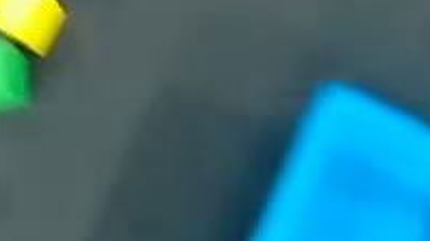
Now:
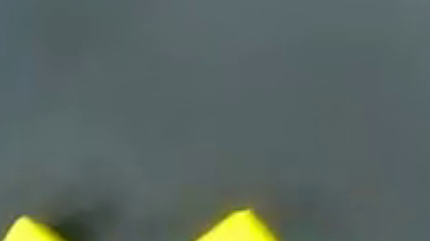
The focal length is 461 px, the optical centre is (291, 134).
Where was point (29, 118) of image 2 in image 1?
out of view
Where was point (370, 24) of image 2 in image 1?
out of view
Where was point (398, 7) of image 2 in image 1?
out of view
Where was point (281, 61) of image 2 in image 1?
out of view
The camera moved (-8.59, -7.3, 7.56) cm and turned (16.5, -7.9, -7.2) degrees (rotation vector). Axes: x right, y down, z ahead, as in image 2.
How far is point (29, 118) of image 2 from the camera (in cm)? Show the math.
Same point in image 1: out of view, so can't triangulate
Depth by eye ≈ 21.9 cm
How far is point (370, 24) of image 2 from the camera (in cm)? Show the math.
Same point in image 1: out of view, so can't triangulate
Depth by eye ≈ 25.0 cm
